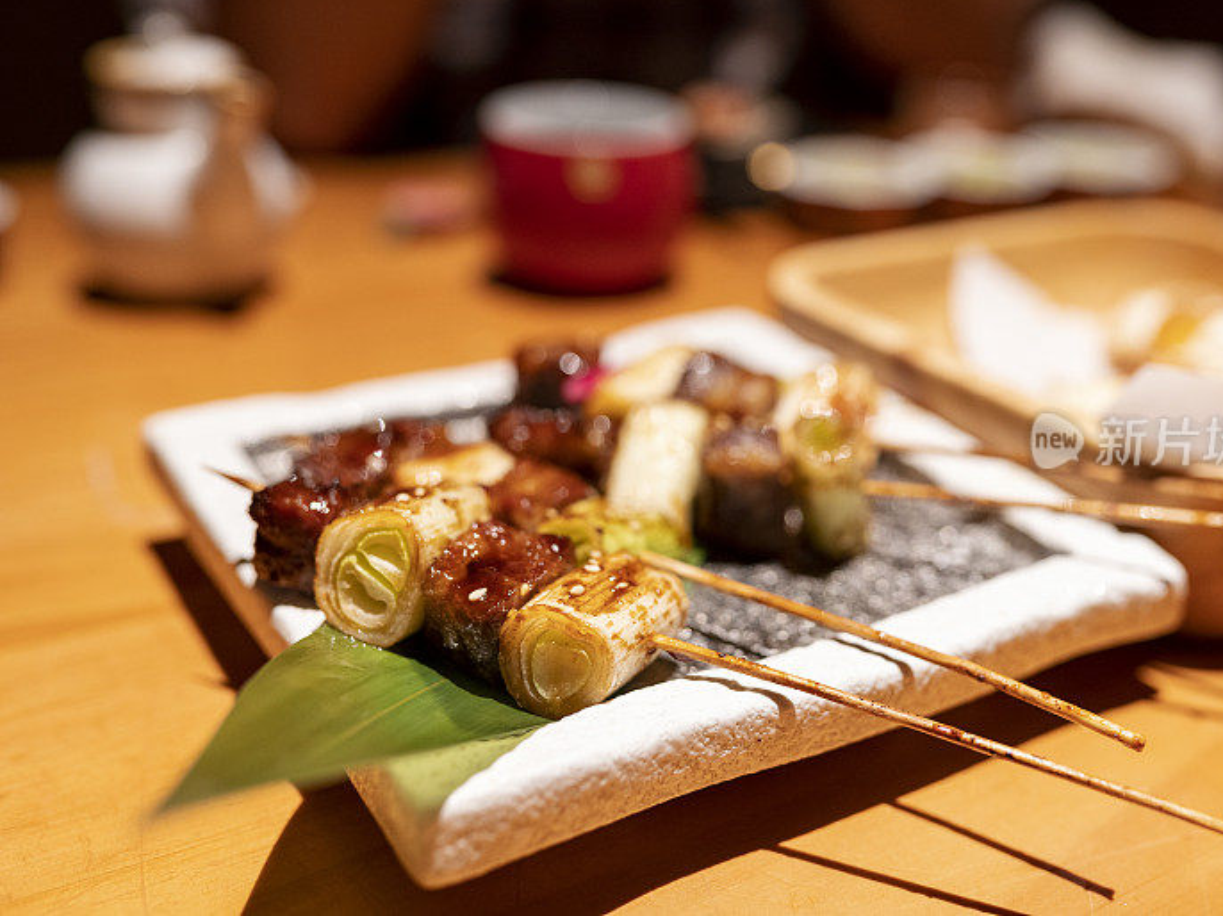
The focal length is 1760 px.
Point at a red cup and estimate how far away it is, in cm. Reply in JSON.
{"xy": [587, 184], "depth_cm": 47.6}
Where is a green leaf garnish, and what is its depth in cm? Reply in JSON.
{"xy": [348, 719], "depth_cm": 25.7}
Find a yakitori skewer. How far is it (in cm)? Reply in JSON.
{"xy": [573, 617], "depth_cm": 26.7}
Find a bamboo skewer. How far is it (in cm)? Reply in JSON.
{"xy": [910, 719], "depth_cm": 26.4}
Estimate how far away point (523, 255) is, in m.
0.504
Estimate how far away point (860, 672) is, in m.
0.278
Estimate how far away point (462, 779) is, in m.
0.247
